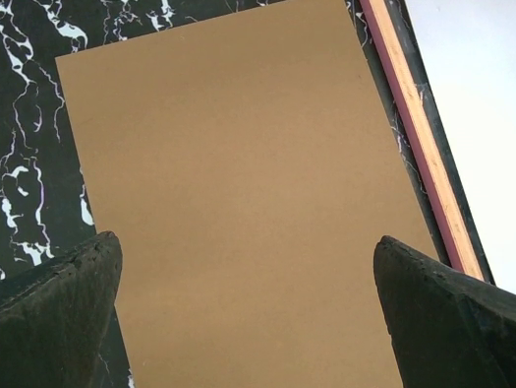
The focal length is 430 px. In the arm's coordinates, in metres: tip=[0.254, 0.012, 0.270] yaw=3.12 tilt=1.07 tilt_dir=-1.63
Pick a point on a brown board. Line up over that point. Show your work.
Brown board: at (250, 192)
Where the gripper would land: (231, 261)
Error right in the image ≈ 0.018 m
Error up in the image ≈ 0.064 m
Image right, in the arm's axes = (cos(yaw), sin(yaw)) = (cos(3.12), sin(3.12)) = (-1.000, 0.022)
Image up, in the arm's axes = (-sin(yaw), cos(yaw)) = (-0.022, -1.000)
Move = error right * image right + error up * image up = 0.018 * (-1.000, 0.022) + 0.064 * (-0.022, -1.000) = (-0.019, -0.064) m
New position = tip + move = (0.254, 0.012) + (-0.019, -0.064) = (0.235, -0.052) m
Distance to move = sqrt((-0.019)^2 + (-0.064)^2) = 0.067 m
Lined up before the move (within 0.02 m)? 0.067 >= 0.02, so no
